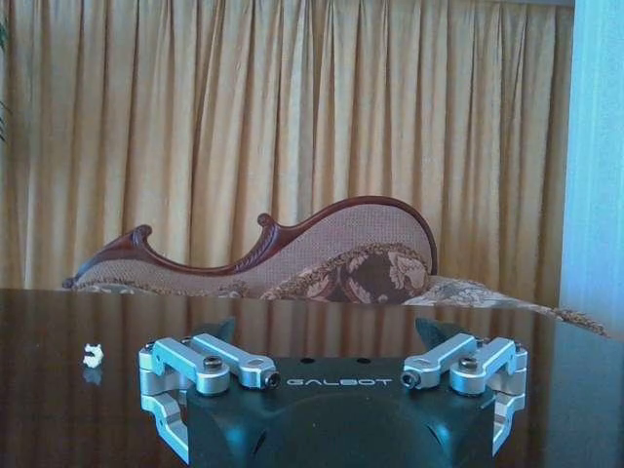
The z-distance from the camera to the point at (510,56) is 2.37 meters.
From the lens, the point at (431,177) is about 2.34 meters away.
By my estimate, the point at (268,196) is 2.27 meters from the camera.
